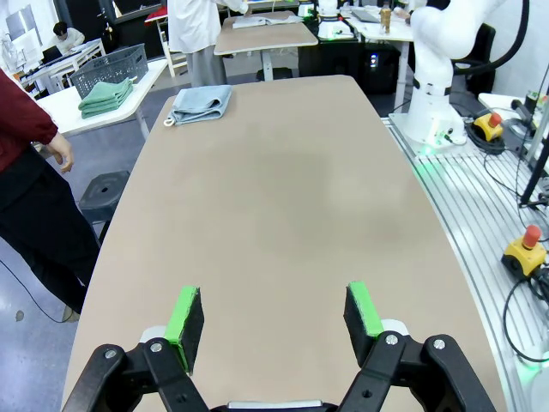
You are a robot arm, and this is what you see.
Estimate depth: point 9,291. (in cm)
148.5 cm

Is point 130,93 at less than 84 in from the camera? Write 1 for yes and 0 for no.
1

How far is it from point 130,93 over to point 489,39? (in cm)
281.1 cm

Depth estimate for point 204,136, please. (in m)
0.733 m

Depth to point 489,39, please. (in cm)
195.8 cm

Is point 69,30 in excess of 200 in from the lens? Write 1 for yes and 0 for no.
0

